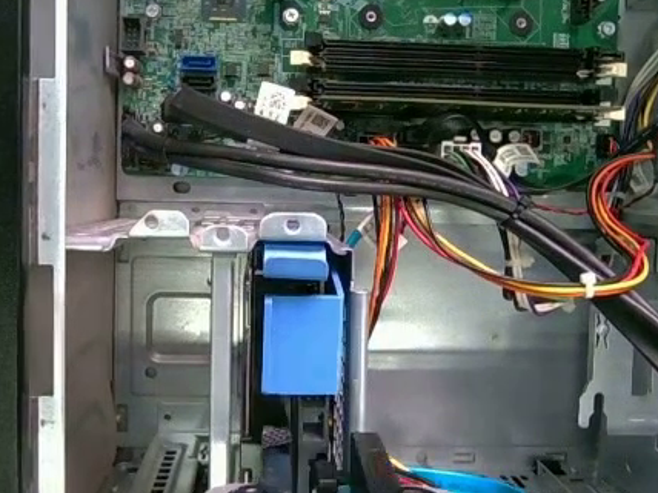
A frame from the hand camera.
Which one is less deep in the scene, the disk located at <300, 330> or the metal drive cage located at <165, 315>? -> The disk is nearer the lens.
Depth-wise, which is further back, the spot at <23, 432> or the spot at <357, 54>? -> The spot at <357, 54>, I'd say.
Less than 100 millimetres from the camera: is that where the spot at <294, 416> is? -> No
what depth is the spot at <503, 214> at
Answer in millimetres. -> Roughly 245 millimetres.
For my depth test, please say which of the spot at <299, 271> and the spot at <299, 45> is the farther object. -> The spot at <299, 45> sits farther back.
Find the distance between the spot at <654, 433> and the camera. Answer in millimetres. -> 280 millimetres or so.
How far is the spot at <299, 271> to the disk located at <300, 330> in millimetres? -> About 16 millimetres.
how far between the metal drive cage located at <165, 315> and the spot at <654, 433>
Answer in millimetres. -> Straight line: 233 millimetres.
